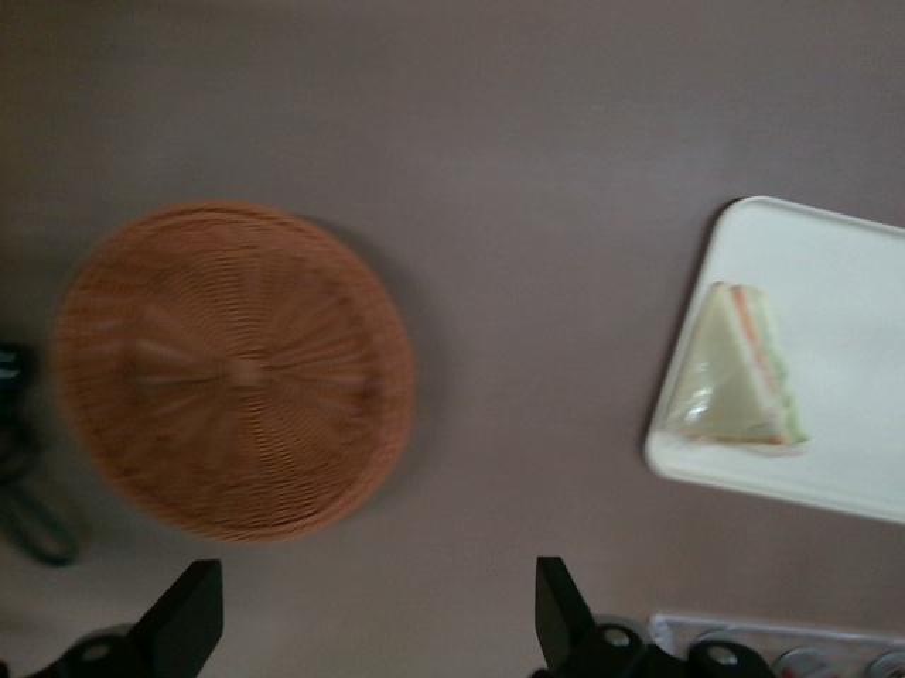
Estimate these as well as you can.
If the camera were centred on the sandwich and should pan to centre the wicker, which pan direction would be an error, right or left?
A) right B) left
A)
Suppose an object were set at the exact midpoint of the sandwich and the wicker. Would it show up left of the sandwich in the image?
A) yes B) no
A)
